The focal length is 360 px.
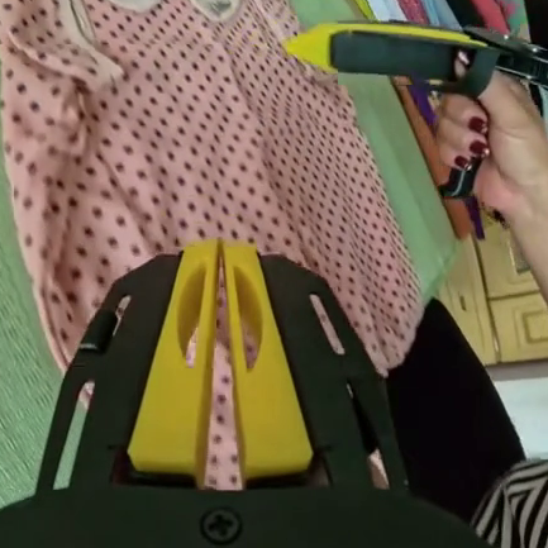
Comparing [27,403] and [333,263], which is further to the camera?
[333,263]

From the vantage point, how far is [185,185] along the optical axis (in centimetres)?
25.1

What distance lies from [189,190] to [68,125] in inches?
3.86

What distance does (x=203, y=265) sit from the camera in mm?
111

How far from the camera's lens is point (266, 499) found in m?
0.05

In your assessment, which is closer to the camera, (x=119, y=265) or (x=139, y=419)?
(x=139, y=419)

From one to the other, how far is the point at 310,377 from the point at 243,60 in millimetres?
352

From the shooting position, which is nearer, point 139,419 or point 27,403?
point 139,419

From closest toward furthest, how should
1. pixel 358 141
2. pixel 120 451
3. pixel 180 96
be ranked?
pixel 120 451, pixel 180 96, pixel 358 141

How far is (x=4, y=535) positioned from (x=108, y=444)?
27 mm

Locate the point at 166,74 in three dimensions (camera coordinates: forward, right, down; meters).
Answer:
(0.259, -0.086, -0.167)

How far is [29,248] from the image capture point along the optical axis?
16.4 cm

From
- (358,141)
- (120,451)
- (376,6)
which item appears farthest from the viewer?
(376,6)

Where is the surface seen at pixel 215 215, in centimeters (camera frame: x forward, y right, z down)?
(26.7, -4.4, -4.4)

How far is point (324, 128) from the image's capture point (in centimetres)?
41.6

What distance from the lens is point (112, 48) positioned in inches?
8.95

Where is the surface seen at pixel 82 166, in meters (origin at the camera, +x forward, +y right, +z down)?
(0.199, -0.121, -0.068)

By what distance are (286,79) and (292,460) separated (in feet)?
1.34

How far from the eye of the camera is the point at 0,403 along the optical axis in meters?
0.15

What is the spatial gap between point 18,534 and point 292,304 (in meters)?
0.08

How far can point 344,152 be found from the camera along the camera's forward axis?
428mm

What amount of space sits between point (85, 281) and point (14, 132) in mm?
102

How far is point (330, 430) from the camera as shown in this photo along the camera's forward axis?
2.73 inches
